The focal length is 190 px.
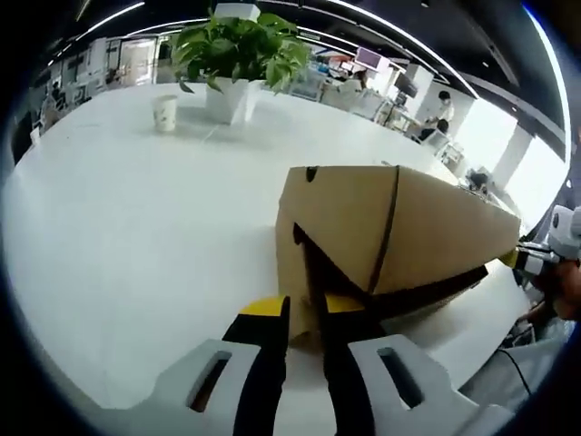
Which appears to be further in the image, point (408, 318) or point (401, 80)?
point (401, 80)

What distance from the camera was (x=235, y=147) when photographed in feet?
1.21

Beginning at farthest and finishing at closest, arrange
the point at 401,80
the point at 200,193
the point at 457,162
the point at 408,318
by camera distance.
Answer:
the point at 457,162 > the point at 401,80 > the point at 200,193 > the point at 408,318

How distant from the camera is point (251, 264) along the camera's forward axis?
206 mm

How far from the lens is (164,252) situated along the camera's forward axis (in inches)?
7.06

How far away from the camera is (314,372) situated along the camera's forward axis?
0.446 ft

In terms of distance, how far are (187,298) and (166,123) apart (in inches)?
15.49

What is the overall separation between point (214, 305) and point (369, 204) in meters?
0.17

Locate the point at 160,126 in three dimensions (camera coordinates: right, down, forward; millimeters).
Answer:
(-325, -199, 335)

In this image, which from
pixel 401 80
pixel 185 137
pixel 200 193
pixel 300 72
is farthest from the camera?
pixel 401 80

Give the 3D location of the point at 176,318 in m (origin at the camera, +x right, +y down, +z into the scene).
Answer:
(-0.117, 0.102, 0.137)

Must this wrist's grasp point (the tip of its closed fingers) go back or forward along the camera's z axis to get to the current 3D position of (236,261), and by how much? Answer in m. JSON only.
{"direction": "forward", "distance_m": 0.079}

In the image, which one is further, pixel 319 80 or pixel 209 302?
pixel 319 80

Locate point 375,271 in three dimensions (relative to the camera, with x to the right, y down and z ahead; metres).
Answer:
(0.027, 0.021, 0.062)

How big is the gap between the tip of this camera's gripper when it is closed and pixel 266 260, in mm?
97

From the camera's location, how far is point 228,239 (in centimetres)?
22.0

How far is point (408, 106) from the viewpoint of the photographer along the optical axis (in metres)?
4.72

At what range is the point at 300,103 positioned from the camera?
80.8 centimetres

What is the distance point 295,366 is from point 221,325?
0.08 m

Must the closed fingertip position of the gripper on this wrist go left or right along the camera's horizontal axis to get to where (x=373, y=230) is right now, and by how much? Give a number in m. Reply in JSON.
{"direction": "right", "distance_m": 0.029}

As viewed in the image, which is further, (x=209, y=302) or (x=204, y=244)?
(x=204, y=244)

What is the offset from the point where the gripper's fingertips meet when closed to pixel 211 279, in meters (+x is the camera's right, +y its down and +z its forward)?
(-0.088, 0.020, 0.055)

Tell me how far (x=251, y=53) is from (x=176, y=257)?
41.6cm

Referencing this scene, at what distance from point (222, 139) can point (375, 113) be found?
103.25 inches

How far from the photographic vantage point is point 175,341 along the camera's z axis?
0.12 m

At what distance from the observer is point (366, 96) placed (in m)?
2.18

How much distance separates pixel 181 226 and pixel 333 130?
22.51 inches
